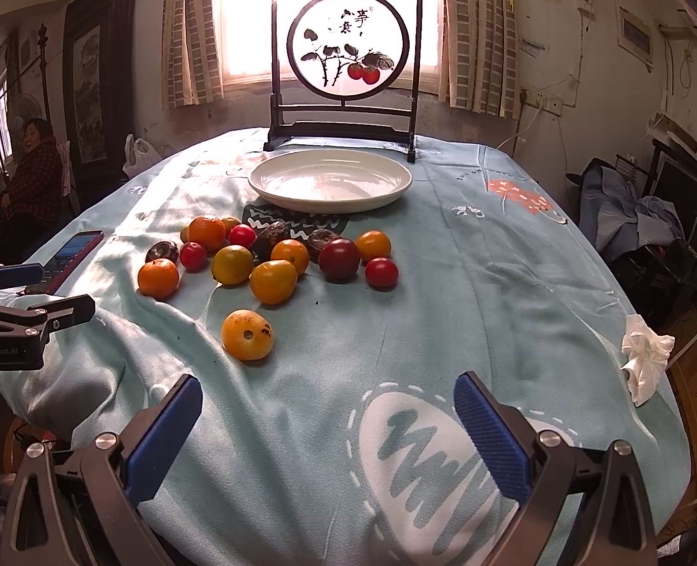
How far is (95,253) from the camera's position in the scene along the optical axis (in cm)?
32.7

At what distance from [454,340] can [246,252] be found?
20.5 cm

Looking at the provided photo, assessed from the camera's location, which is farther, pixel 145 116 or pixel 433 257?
pixel 145 116

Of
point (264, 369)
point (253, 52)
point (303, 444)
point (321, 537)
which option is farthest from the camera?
point (253, 52)

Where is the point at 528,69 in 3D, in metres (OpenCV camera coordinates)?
(0.800, -0.927, 0.899)

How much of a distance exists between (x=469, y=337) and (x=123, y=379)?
0.27 meters

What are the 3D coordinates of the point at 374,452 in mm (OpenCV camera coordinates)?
(16, 97, 153)

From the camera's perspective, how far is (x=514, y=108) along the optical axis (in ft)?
3.01

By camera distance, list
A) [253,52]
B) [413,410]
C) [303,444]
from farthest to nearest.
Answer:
[253,52] > [413,410] > [303,444]

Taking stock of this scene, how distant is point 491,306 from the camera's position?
266 mm

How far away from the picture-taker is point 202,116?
1.27m

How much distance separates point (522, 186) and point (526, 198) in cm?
7.0

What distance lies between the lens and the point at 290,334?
0.24 meters

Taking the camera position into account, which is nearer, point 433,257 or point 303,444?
point 303,444

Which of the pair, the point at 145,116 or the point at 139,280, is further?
the point at 145,116

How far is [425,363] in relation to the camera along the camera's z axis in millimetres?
214

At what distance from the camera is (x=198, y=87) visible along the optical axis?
108.1 centimetres

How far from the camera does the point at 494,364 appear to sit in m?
0.21

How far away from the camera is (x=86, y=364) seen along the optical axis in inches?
6.47

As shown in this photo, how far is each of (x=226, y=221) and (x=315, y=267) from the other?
133 millimetres

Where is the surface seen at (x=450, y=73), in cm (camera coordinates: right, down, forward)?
(38.7, -76.5, 87.2)

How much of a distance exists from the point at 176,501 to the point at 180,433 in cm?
8.8

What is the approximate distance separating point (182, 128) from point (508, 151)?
5.412 feet
